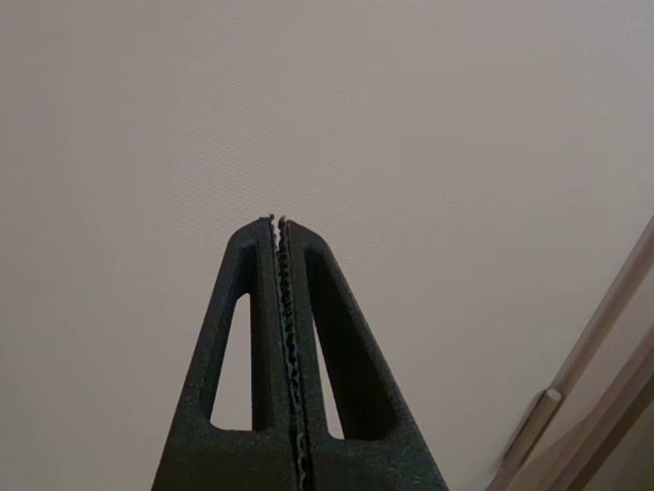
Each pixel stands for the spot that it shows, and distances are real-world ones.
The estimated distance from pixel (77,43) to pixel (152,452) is 45 cm.
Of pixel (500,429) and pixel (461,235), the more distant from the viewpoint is pixel (500,429).
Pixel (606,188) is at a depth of 53 cm.
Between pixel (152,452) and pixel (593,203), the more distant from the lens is pixel (152,452).
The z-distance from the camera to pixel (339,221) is 51 cm.
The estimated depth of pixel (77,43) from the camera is 39 cm.
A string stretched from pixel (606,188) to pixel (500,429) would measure 31 cm.
